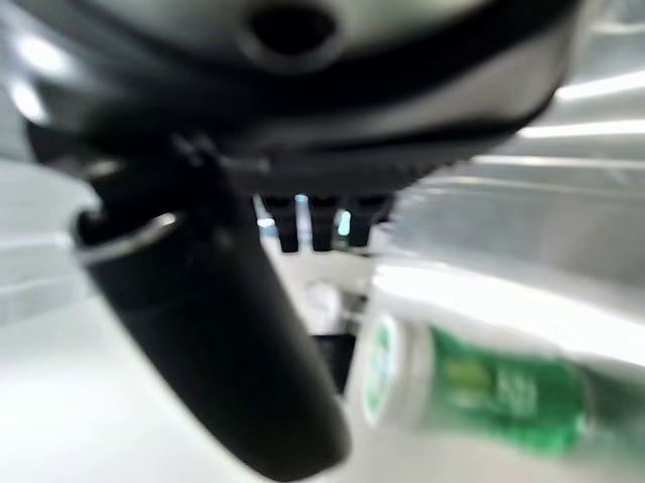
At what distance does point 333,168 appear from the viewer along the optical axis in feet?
0.210

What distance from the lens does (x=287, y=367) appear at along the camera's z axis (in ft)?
0.239

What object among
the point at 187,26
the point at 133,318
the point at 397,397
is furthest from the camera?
the point at 397,397

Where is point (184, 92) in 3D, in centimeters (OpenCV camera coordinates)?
(-2.2, -2.5, 4.8)

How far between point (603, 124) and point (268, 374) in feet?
0.768

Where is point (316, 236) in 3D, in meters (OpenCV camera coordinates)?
(-0.003, -0.008, 0.165)

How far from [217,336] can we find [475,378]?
0.119 metres

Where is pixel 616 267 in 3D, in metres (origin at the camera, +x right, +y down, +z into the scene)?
(0.150, 0.008, 0.154)

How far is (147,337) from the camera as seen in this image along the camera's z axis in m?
0.064

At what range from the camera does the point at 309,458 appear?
85mm

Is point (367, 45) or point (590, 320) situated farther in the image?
point (590, 320)

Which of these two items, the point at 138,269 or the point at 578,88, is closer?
the point at 138,269

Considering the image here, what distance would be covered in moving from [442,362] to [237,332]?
0.104 meters

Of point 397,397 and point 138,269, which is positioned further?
point 397,397

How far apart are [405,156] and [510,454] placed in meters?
0.256

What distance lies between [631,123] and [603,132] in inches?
0.84

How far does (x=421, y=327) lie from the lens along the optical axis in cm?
14.5

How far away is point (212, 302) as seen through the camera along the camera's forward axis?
64 mm

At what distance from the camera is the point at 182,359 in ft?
0.218

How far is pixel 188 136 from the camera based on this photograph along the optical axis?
0.055 metres

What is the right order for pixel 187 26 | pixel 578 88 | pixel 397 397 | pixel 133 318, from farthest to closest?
1. pixel 578 88
2. pixel 397 397
3. pixel 133 318
4. pixel 187 26

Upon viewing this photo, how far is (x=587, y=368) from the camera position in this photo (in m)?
0.151
